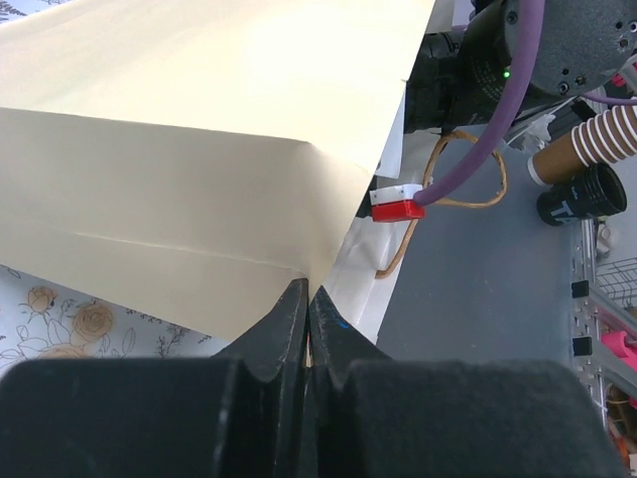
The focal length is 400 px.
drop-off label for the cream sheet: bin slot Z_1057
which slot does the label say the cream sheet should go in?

the label says it should go in bin slot Z_1057.

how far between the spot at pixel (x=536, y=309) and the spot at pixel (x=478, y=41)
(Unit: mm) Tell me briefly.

About 544 mm apart.

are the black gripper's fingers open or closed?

closed

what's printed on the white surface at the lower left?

it has a floral print with peach-coloured roses and thin outlined leaves.

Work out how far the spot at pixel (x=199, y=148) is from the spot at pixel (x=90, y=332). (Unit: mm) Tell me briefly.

Roughly 242 mm.

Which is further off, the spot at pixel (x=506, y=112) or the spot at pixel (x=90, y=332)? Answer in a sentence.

It's the spot at pixel (x=90, y=332).

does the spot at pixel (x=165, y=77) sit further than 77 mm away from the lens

Yep

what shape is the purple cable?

it's a long, thin tube that bends in a curve.

